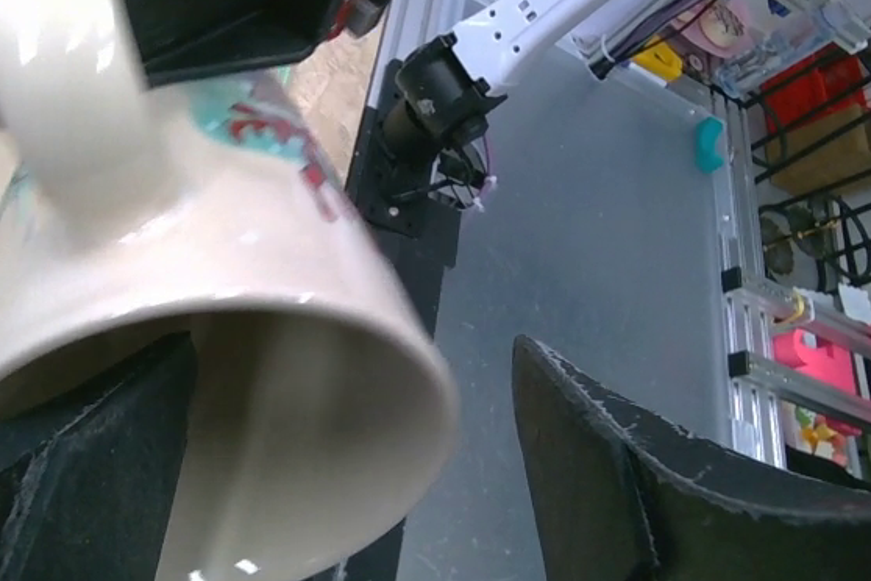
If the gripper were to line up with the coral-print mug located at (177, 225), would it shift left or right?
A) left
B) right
A) left
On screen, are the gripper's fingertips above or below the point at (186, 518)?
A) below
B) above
B) above
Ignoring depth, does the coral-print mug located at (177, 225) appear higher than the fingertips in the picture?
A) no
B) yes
B) yes
